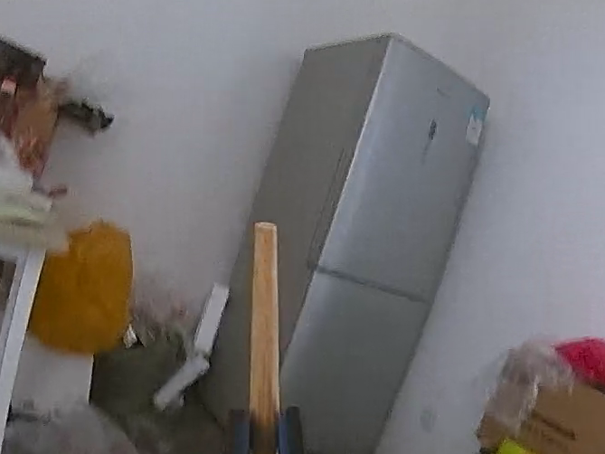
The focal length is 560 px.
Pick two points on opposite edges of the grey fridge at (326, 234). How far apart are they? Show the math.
Physical span ~ 83.3 cm
Endpoints: (251, 209), (443, 273)
Span in the image = sqrt((443 - 251)**2 + (273 - 209)**2) = 202 px
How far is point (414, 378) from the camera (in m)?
2.25
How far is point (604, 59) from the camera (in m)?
1.72
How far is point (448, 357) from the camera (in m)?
2.12
